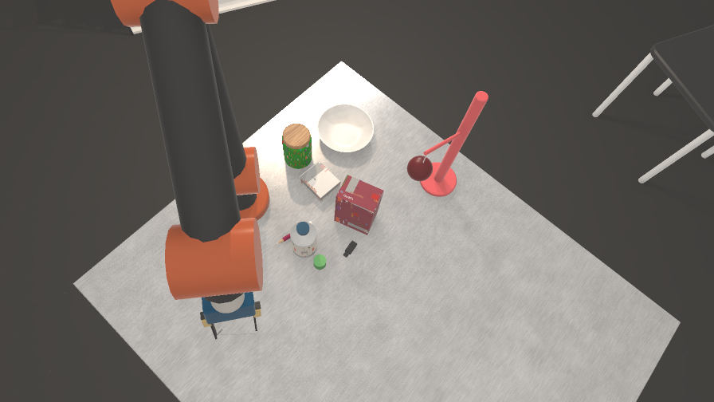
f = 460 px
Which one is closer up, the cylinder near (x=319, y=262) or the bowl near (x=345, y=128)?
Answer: cylinder
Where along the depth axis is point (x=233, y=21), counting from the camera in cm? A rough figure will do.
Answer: 232
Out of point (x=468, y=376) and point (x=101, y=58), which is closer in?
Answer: point (x=468, y=376)
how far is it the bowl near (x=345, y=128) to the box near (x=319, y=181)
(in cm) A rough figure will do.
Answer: 20
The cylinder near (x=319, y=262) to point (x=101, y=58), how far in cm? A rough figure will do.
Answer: 172
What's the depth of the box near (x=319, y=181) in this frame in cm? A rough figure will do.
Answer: 122
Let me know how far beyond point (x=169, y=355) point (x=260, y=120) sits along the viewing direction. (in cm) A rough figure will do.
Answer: 105
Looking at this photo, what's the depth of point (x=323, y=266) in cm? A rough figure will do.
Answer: 114
